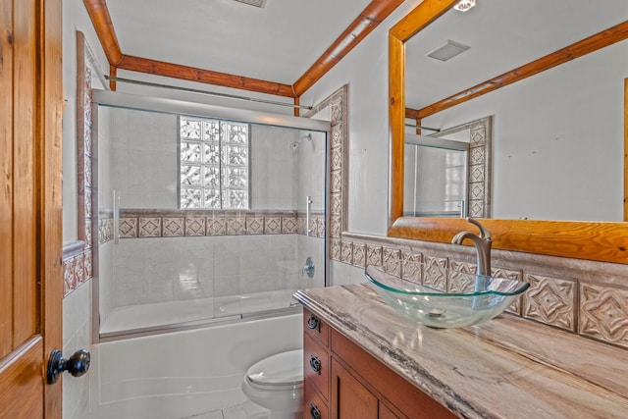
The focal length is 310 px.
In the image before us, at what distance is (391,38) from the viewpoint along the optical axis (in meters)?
1.64

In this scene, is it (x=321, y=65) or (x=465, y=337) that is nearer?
(x=465, y=337)

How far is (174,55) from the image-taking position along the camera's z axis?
2.34 metres

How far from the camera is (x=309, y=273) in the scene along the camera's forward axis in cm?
259

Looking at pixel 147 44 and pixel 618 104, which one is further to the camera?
pixel 147 44

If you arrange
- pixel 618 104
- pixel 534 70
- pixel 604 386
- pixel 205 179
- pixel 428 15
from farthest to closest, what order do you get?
pixel 205 179 → pixel 428 15 → pixel 534 70 → pixel 618 104 → pixel 604 386

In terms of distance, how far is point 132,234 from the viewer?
2307 mm

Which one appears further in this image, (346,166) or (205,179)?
(205,179)

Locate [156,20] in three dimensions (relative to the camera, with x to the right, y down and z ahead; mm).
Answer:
(-979, -1177, 1911)

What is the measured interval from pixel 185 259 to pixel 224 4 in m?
1.81

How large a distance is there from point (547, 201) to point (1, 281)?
136cm

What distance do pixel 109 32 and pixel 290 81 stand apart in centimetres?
138

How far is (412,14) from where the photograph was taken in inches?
58.7

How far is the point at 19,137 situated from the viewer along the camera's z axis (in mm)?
578

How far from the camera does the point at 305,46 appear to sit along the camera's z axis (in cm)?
218

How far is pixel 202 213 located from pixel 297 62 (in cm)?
143

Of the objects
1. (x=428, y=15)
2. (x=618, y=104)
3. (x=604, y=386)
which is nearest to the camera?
(x=604, y=386)

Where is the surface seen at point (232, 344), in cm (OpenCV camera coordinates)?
(-56, 92, 208)

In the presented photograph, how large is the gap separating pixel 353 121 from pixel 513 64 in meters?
1.06

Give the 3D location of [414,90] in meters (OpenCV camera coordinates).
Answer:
(0.50, -0.59, 1.52)

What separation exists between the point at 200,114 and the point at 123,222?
3.23ft

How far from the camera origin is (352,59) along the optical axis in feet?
6.68

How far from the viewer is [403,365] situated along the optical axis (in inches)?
29.0
